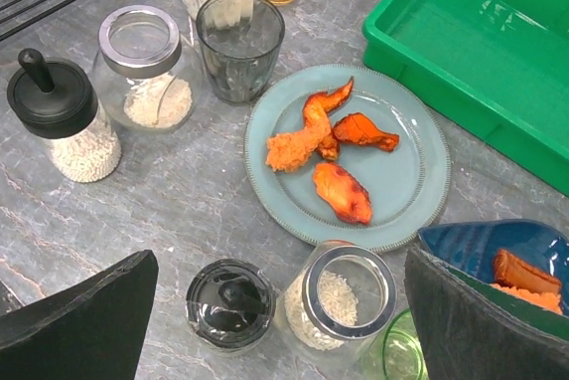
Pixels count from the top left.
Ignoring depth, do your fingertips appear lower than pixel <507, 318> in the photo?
No.
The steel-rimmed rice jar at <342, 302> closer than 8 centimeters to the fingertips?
No.
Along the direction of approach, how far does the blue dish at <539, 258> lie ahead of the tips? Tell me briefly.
Close to 15.1 centimeters.
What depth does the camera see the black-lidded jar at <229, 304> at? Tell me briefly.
28.8 centimeters or so.
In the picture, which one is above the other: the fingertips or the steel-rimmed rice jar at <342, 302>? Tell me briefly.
In the picture, the fingertips are above the steel-rimmed rice jar at <342, 302>.
